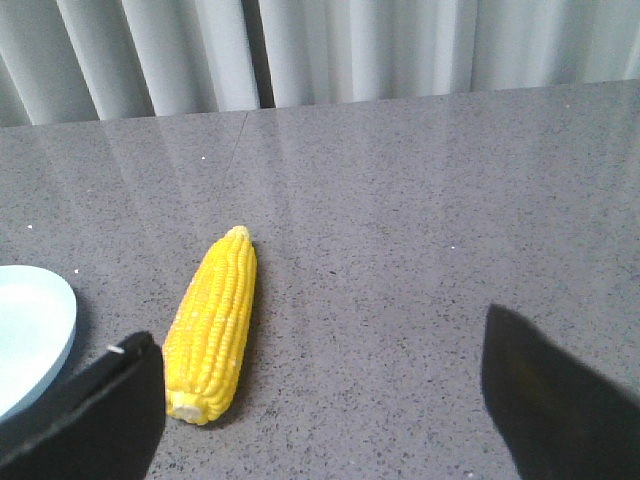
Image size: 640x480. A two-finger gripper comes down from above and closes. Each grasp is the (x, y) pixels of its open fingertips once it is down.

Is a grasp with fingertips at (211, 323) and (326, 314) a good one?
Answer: No

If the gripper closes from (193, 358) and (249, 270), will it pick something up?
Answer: No

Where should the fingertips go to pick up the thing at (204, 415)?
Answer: [[167, 306], [282, 314]]

